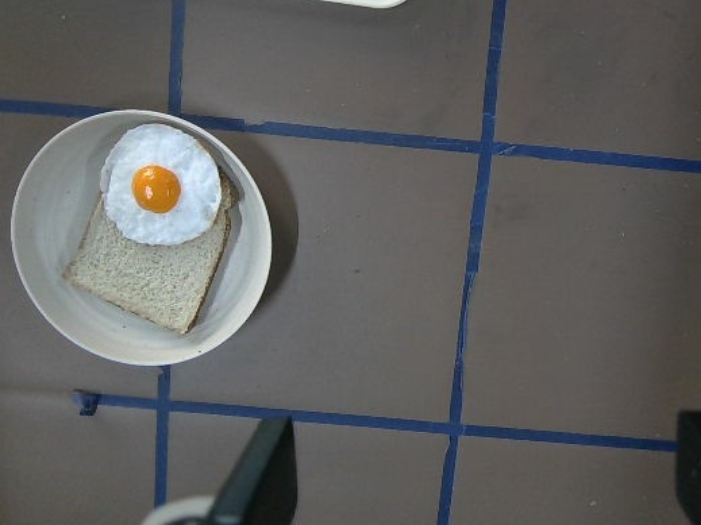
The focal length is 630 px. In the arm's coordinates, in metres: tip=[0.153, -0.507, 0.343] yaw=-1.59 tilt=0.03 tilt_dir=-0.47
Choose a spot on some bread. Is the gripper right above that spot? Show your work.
Bread: pixel (160, 282)
Where the gripper would land: (446, 236)
Gap right in the image ≈ -0.224 m
Gap up in the image ≈ -0.028 m
Image right, in the arm's axes = (cos(yaw), sin(yaw)) = (cos(-1.59), sin(-1.59)) = (-0.019, -1.000)
Image up, in the arm's axes = (-sin(yaw), cos(yaw)) = (1.000, -0.019)
Move = gap right × image right + gap up × image up = -0.224 × (-0.019, -1.000) + (-0.028) × (1.000, -0.019) = (-0.024, 0.225) m
Target = tip + move = (0.153, -0.507) + (-0.024, 0.225) = (0.129, -0.282) m
Length of the move = √((-0.024)² + 0.225²) = 0.226 m
Lined up (within 0.02 m)? 0.226 ≥ 0.02, so no
